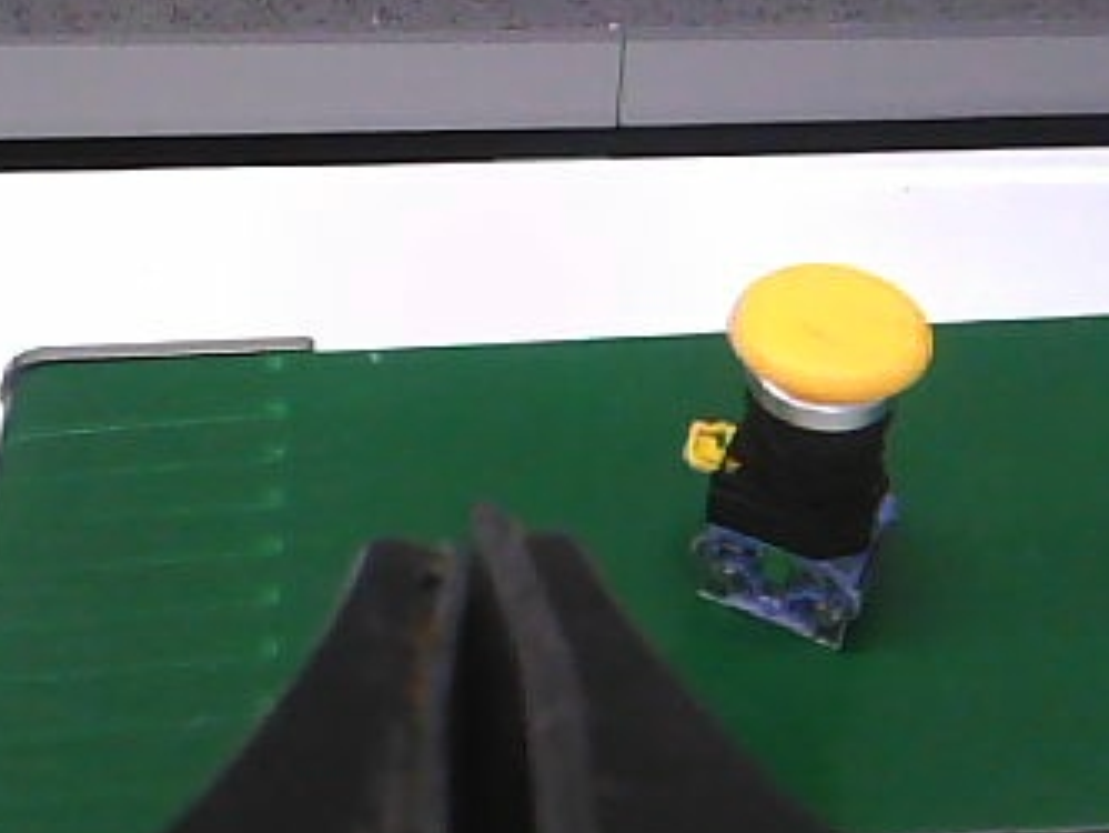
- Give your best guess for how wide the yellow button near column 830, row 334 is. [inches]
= 1.5
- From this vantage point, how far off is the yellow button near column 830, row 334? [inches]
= 12.3
